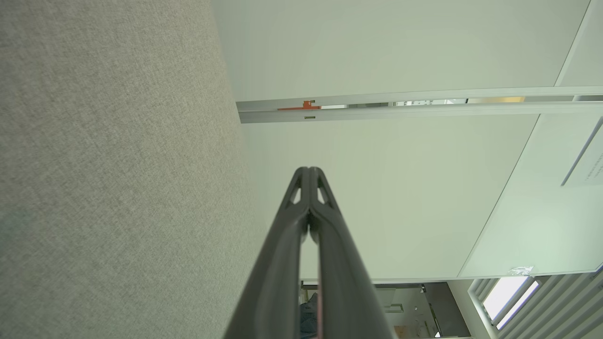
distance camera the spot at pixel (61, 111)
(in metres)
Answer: 0.126 m
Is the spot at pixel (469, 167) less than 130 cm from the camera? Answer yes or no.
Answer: yes
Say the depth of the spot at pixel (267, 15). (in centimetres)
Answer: 60.0 cm
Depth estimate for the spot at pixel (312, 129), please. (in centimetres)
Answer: 76.9 cm
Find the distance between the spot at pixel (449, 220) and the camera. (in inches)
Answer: 36.5 in
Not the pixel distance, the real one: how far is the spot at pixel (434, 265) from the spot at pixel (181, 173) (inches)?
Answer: 49.1 in
